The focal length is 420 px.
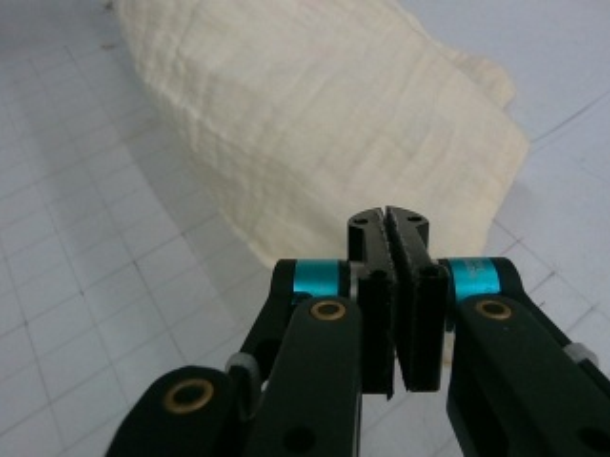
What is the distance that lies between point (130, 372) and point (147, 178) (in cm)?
10.0

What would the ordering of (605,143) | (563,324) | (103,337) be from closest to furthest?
(563,324), (103,337), (605,143)

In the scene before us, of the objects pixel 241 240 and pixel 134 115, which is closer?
pixel 241 240

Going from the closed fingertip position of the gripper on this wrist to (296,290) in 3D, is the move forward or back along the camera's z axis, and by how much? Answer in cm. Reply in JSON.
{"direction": "back", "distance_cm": 3.1}

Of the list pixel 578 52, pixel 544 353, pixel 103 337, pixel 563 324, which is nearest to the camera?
pixel 544 353

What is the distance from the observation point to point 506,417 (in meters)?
0.051

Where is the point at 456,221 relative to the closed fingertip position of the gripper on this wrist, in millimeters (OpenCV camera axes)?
(48, -9, 66)

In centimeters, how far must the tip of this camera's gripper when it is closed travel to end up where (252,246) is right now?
9.1

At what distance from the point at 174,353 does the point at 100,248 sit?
67 mm

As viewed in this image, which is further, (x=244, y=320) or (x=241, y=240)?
(x=241, y=240)

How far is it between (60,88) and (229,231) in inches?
6.62

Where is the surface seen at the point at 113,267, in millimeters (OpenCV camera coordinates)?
(-85, 17, 192)

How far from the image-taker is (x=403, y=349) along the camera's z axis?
0.079 meters

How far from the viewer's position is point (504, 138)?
19.6cm

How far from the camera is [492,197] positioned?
18.4cm

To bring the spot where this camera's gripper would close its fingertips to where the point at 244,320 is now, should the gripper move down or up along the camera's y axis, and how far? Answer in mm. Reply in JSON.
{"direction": "down", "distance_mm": 31}

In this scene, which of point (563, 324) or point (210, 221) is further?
point (210, 221)

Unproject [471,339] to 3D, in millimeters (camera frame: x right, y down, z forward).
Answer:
(26, 17, 62)

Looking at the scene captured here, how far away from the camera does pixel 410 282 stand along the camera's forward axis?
0.074m

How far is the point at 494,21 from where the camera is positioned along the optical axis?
268 millimetres

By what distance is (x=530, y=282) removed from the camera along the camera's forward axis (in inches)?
6.44

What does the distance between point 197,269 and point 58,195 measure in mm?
92

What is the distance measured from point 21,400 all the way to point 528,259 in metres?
0.208

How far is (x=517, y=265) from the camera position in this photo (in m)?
0.168

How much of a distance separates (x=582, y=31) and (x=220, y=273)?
270 millimetres

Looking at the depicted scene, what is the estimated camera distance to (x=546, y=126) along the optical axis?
0.210 meters

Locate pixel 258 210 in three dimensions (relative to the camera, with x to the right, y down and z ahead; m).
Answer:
(-0.021, -0.008, 0.195)
